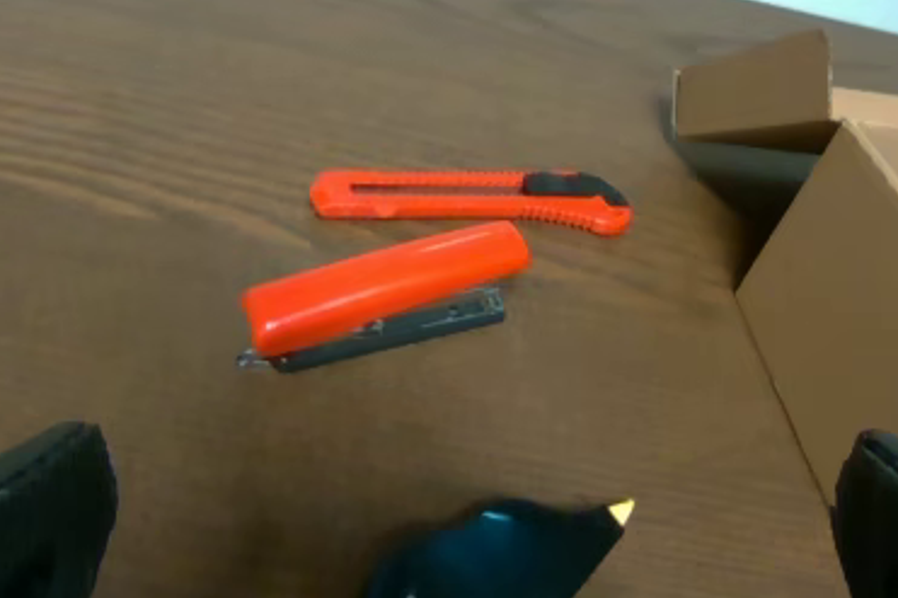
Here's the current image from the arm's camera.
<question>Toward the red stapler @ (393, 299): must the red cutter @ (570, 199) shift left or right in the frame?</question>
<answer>Left.</answer>
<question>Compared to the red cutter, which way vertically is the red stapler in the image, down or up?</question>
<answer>Down.</answer>
